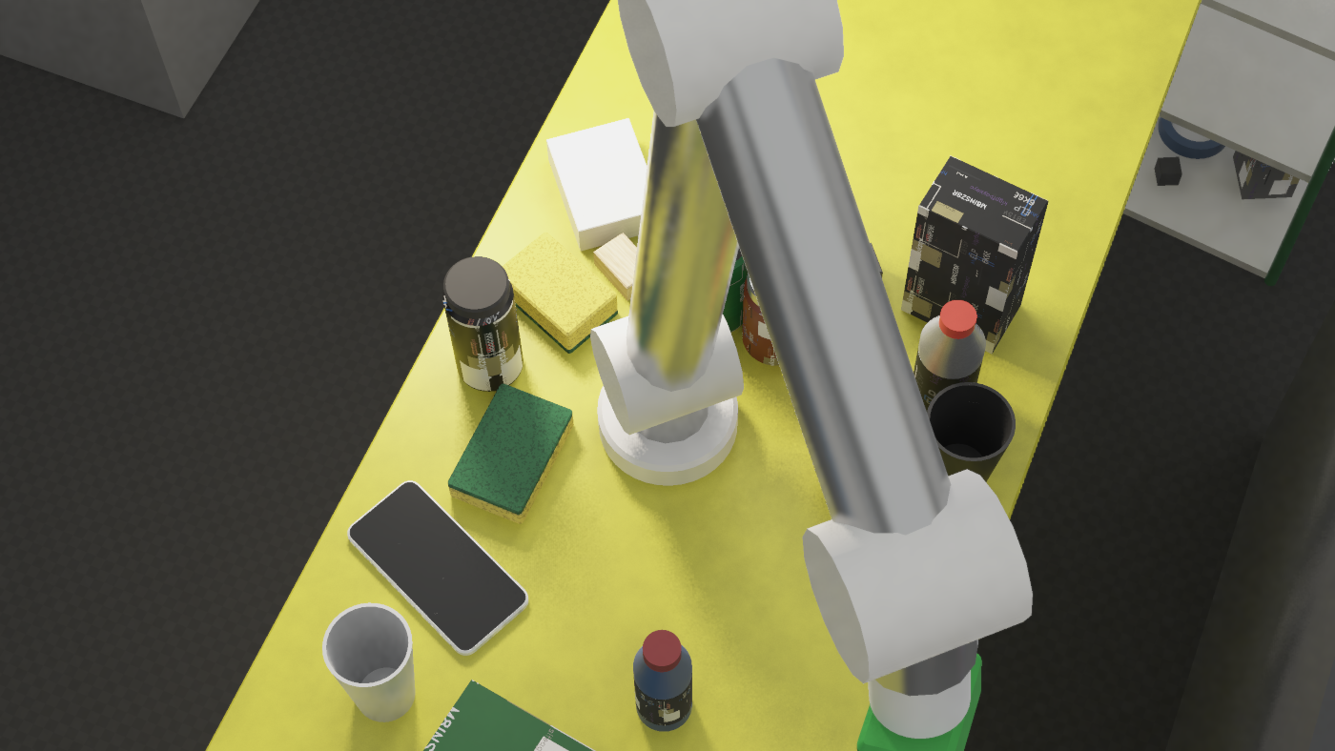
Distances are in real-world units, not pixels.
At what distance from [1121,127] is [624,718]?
2.469 feet

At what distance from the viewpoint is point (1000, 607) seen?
117.2 centimetres

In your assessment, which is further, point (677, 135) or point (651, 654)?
point (651, 654)

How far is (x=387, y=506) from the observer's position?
1805 mm

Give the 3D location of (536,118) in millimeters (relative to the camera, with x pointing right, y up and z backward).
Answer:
(-194, 380, -3098)

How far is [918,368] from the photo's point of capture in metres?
1.794

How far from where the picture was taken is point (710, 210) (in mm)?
1353

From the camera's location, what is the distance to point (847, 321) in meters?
1.160

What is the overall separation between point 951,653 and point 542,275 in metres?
0.773

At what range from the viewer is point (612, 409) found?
1.818 meters

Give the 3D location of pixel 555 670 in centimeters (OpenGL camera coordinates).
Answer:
(-9.3, -24.5, -174.0)

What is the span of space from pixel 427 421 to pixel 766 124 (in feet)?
2.531

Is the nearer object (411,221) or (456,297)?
(456,297)

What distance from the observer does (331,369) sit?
9.506 feet

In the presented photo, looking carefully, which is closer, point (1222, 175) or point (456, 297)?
point (456, 297)

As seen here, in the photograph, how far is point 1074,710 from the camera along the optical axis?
2647 mm

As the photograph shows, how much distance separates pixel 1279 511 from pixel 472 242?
1.230m

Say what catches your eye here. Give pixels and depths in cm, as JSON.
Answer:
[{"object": "cup", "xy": [972, 427], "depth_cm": 180.9}, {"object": "bottle", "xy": [949, 350], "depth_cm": 174.7}]
